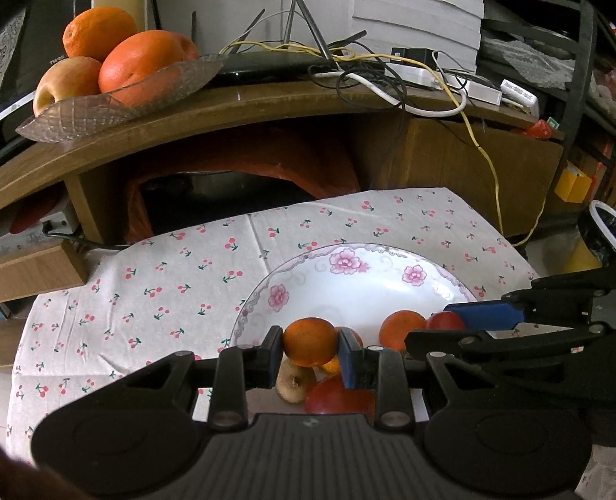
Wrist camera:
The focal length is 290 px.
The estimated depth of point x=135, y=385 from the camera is 71 mm.
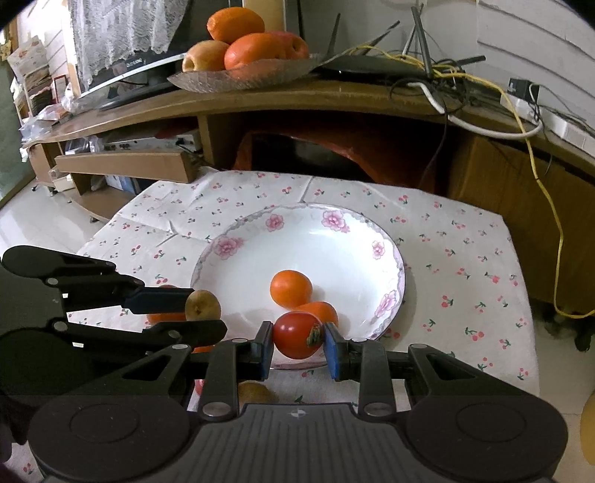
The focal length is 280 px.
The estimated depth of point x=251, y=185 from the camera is 397 mm.
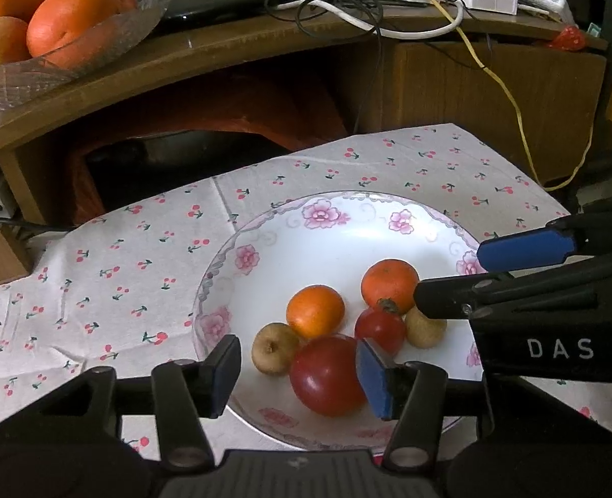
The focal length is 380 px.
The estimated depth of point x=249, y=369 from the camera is 204 mm.
